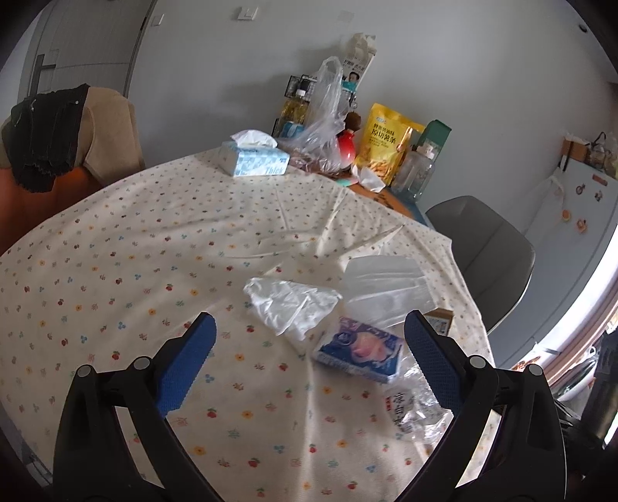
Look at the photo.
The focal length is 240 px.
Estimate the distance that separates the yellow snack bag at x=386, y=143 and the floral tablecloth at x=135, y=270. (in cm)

81.3 cm

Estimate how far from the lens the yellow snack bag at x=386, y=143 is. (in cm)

74.8 cm

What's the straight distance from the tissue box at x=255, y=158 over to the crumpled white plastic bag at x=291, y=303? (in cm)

35.9 cm

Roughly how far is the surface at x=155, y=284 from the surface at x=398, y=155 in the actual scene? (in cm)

84.3 cm

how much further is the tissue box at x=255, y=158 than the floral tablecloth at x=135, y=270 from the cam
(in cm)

26.1 cm

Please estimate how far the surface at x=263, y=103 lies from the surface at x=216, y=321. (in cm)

108.9 cm

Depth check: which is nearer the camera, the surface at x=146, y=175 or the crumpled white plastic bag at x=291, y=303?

the crumpled white plastic bag at x=291, y=303

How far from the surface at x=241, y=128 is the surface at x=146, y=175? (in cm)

84.6 cm

